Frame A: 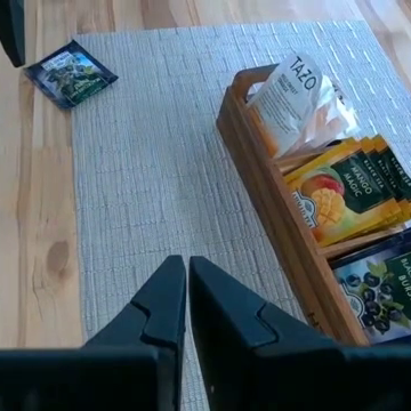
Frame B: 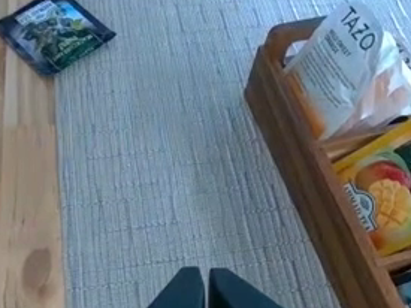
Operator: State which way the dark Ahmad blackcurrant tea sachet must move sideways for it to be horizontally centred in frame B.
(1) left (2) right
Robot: (2)
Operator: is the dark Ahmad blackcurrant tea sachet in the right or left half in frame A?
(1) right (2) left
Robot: (2)
